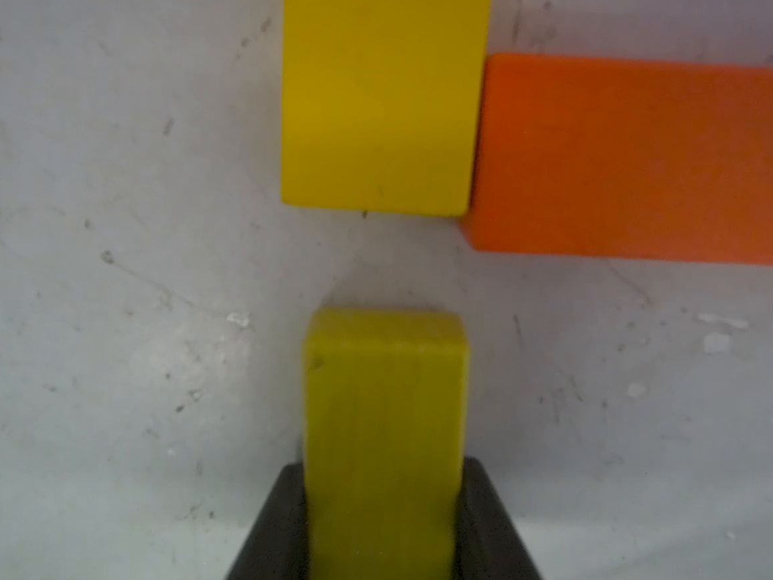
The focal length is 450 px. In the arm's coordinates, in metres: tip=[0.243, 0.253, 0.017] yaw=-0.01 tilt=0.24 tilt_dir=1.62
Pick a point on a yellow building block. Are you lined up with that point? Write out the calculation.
Yellow building block: at (385, 394)
Spot straight below the gripper: (380, 490)
Gap right in the picture ≈ 0.002 m
Gap up in the picture ≈ 0.029 m
Picture right, in the arm's axes = (cos(yaw), sin(yaw)) = (cos(-0.01), sin(-0.01)) = (1.000, -0.010)
Picture up, in the arm's axes = (-sin(yaw), cos(yaw)) = (0.010, 1.000)
Move = gap right × picture right + gap up × picture up = 0.002 × (1.000, -0.010) + 0.029 × (0.010, 1.000) = (0.002, 0.029) m
Target = tip + move = (0.243, 0.253) + (0.002, 0.029) = (0.245, 0.282) m
Length of the move = √(0.002² + 0.029²) = 0.029 m
Lined up (within 0.02 m)? 0.029 ≥ 0.02, so no
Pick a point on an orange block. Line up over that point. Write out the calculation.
Orange block: at (746, 161)
Spot straight below the gripper: (380, 490)
Gap right in the picture ≈ 0.057 m
Gap up in the picture ≈ 0.067 m
Picture right, in the arm's axes = (cos(yaw), sin(yaw)) = (cos(-0.01), sin(-0.01)) = (1.000, -0.010)
Picture up, in the arm's axes = (-sin(yaw), cos(yaw)) = (0.010, 1.000)
Move = gap right × picture right + gap up × picture up = 0.057 × (1.000, -0.010) + 0.067 × (0.010, 1.000) = (0.058, 0.066) m
Target = tip + move = (0.243, 0.253) + (0.058, 0.066) = (0.301, 0.319) m
Length of the move = √(0.058² + 0.066²) = 0.088 m
Lined up before moving (within 0.02 m)? 0.088 ≥ 0.02, so no
